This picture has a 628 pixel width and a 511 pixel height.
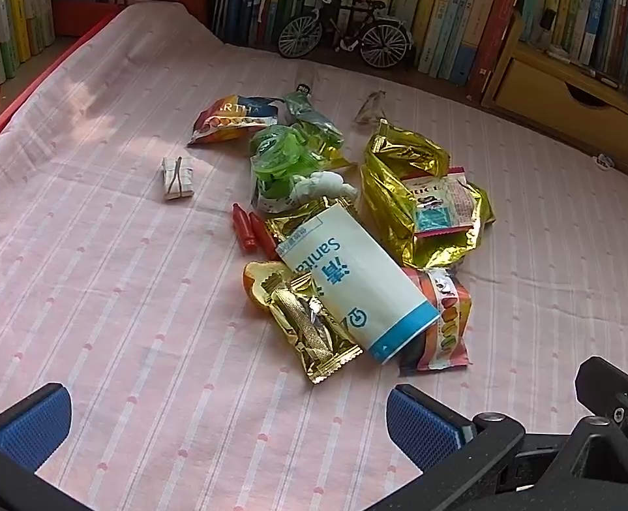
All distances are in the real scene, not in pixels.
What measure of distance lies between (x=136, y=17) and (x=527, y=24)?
48.0 cm

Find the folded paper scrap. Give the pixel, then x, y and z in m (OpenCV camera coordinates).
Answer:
[179, 179], at (-0.110, -0.064, 0.389)

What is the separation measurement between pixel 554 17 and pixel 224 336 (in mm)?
551

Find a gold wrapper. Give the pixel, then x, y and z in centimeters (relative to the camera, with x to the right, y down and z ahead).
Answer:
(311, 332), at (-0.1, 5.0, 31.6)

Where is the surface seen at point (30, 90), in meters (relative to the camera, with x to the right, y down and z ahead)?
(-0.262, -0.161, 0.387)

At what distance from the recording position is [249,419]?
29.5 centimetres

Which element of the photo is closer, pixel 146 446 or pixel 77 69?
pixel 146 446

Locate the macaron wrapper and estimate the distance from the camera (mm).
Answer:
[448, 325], 338 mm

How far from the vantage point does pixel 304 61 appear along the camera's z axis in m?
0.565

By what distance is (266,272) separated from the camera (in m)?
0.344

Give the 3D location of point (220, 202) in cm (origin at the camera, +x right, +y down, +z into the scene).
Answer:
(-7.7, -4.4, 39.8)

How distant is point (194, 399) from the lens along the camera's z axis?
29.6 centimetres

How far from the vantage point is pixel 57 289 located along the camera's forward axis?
1.052ft

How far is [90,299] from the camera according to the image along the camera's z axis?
322 mm

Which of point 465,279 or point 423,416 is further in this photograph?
point 465,279

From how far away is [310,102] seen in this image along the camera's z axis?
1.549ft

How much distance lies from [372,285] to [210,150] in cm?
20.3

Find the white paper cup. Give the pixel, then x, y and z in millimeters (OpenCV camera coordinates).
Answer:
(357, 283), at (30, 19, 335)

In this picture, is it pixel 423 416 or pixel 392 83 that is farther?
pixel 392 83

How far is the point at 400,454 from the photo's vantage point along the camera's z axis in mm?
300

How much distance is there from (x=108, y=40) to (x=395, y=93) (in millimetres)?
333
